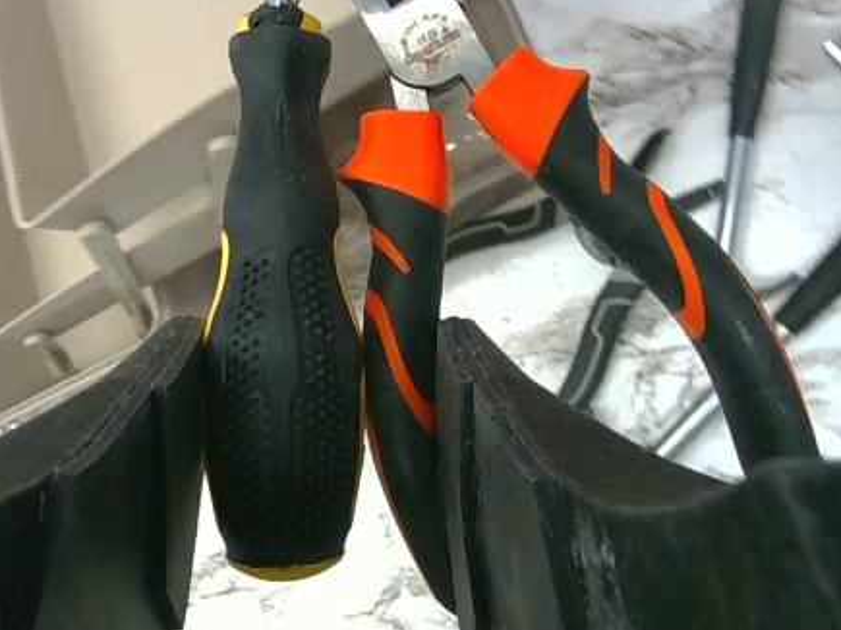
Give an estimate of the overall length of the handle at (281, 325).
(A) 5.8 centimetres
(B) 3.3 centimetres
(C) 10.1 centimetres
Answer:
C
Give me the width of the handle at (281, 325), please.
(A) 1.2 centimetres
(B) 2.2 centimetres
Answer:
B
